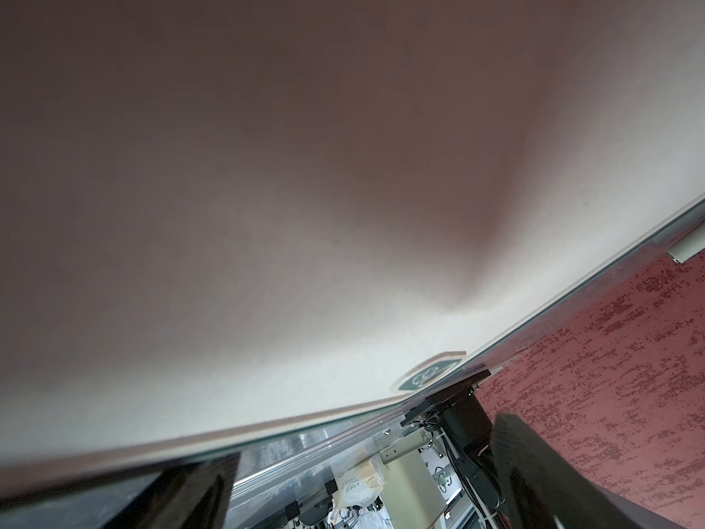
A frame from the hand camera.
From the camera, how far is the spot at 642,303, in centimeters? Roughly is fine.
52 cm
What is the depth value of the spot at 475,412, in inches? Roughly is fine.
16 in
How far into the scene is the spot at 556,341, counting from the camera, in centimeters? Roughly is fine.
61 cm
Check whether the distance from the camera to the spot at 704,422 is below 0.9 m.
Yes
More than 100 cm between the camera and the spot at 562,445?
No
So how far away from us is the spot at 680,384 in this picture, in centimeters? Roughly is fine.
48 cm
